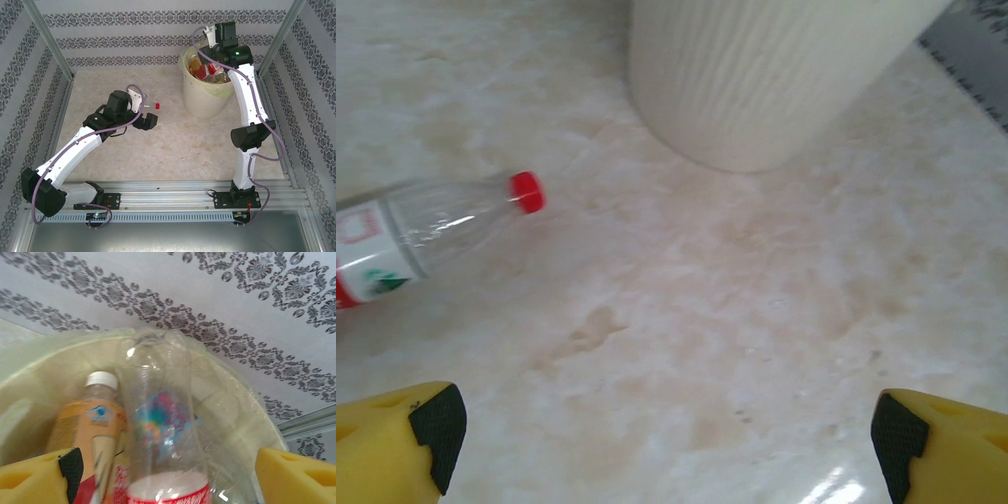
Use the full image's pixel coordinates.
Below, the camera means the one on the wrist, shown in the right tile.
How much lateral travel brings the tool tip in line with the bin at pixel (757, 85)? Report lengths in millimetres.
66 mm to the right.
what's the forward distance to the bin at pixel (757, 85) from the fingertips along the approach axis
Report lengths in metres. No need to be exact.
0.26 m.
